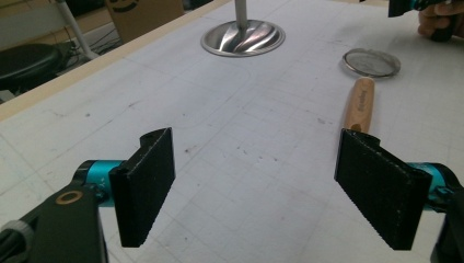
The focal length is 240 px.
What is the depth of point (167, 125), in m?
0.276
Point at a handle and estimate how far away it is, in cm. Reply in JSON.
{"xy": [360, 104], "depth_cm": 24.2}
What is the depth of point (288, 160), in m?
0.226
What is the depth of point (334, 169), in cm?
21.4
